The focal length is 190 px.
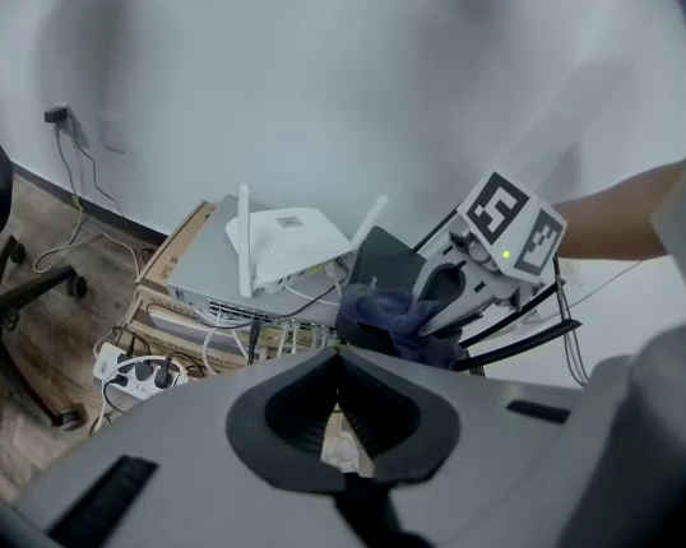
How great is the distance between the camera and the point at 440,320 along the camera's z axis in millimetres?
197

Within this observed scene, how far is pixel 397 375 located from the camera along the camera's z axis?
0.259ft

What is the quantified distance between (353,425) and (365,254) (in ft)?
0.811

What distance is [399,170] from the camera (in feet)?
1.136

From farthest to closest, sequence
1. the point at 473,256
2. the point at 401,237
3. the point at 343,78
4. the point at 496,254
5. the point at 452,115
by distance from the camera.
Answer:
the point at 401,237, the point at 452,115, the point at 343,78, the point at 473,256, the point at 496,254

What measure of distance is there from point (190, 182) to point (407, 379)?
522 millimetres

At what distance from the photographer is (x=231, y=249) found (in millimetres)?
245

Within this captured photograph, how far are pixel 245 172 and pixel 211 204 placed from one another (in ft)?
0.333

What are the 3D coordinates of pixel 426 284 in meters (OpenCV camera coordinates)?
(0.104, 0.015, 0.232)

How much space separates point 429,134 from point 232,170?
399mm

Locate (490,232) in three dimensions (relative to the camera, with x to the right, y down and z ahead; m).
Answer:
(0.129, -0.034, 0.143)

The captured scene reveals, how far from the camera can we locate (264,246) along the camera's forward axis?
0.231 m

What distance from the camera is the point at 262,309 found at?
220 mm

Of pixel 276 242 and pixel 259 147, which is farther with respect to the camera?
pixel 259 147

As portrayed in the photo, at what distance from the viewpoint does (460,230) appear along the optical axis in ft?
0.579

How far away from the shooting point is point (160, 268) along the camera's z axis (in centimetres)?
21.8

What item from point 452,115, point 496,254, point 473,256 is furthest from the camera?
point 452,115

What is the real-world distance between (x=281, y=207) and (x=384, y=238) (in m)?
0.239

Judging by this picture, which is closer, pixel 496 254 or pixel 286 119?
pixel 496 254

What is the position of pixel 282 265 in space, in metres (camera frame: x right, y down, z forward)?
(-0.075, -0.010, 0.231)

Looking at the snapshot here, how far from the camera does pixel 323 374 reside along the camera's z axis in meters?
0.094

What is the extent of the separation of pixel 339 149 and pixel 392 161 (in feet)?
0.344

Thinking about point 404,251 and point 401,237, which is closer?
point 404,251
